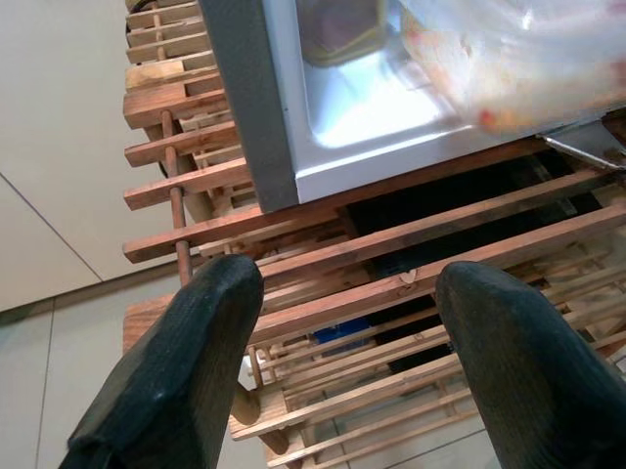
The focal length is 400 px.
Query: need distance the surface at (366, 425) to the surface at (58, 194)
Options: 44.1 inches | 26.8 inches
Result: 26.8 inches
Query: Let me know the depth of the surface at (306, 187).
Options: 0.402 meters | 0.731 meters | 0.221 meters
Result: 0.221 meters
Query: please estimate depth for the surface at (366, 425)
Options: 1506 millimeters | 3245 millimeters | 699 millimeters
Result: 699 millimeters
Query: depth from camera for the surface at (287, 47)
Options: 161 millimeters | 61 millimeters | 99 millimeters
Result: 161 millimeters
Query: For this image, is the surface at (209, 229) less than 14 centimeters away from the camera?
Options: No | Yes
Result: No
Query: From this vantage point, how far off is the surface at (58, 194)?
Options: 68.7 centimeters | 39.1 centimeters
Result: 68.7 centimeters
